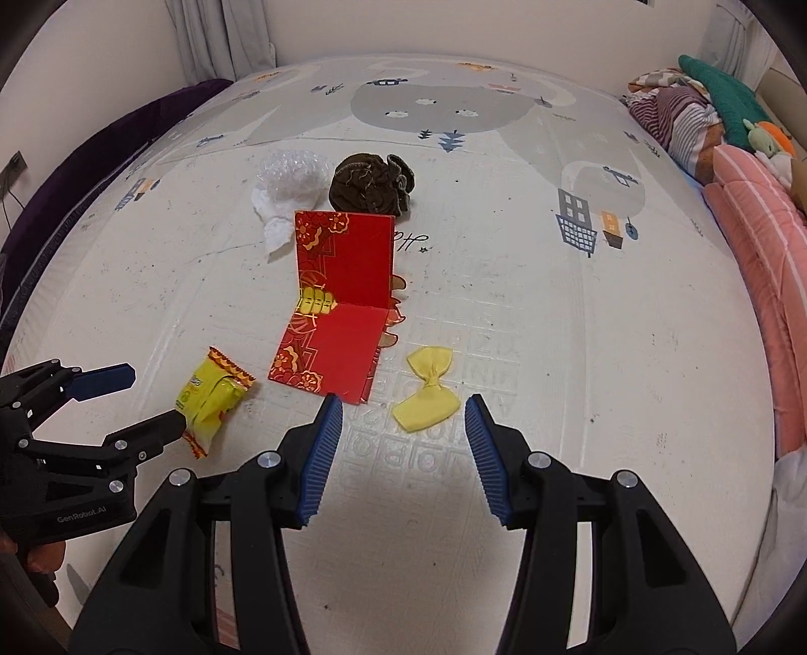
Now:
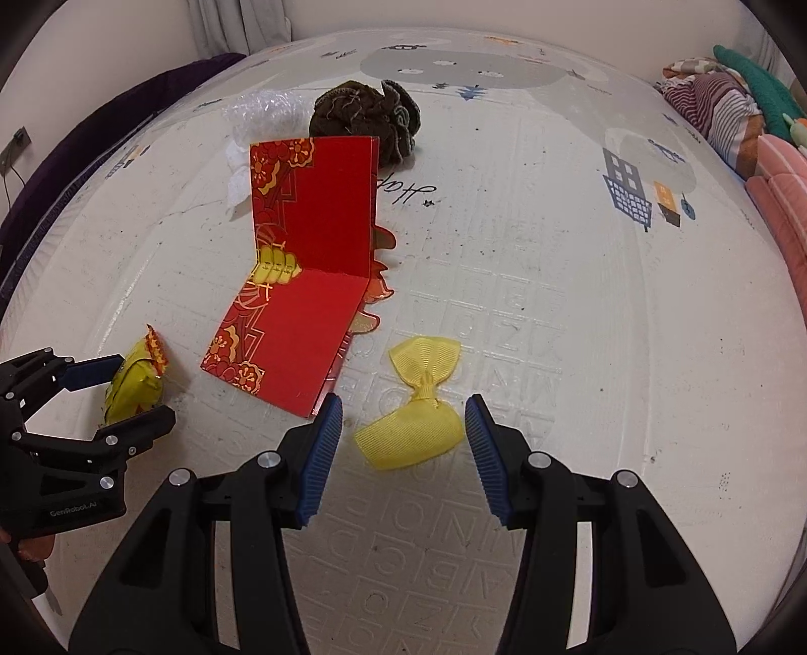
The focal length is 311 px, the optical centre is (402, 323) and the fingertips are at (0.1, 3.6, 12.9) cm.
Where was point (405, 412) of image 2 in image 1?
[420, 395]
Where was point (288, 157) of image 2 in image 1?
[328, 225]
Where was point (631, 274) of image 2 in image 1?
[573, 293]
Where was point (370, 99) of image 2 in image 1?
[378, 170]
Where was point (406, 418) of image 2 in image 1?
[421, 398]
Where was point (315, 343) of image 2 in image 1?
[356, 355]
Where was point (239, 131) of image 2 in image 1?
[271, 189]
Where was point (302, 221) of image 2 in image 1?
[339, 271]
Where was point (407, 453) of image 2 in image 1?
[424, 419]
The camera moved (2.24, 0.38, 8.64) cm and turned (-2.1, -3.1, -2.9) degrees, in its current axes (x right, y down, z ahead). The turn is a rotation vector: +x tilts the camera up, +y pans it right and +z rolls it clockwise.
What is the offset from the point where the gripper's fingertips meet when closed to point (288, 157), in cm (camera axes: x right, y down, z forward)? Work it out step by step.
Same point in image 1: (328, 225)
Lens distortion: too large to triangulate
Depth by eye ≈ 14.9 cm
Right of the camera ≈ -6.5 cm
Down from the camera ≈ -9.4 cm
Offset = (right, down, depth) - fingertips = (-6.5, -9.4, 14.9) - (0.1, 3.6, 12.9) = (-6.6, -13.0, 2.0) cm
Is that point where the fingertips would close? no
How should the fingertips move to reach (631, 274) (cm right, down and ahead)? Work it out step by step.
Same point in image 1: (573, 293)
Lens distortion: too large to triangulate
Depth by eye ≈ 17.1 cm
Right of the camera ≈ 15.9 cm
Down from the camera ≈ -3.4 cm
Offset = (right, down, depth) - fingertips = (15.9, -3.4, 17.1) - (0.1, 3.6, 12.9) = (15.8, -7.0, 4.2) cm
Is that point where the fingertips would close? no
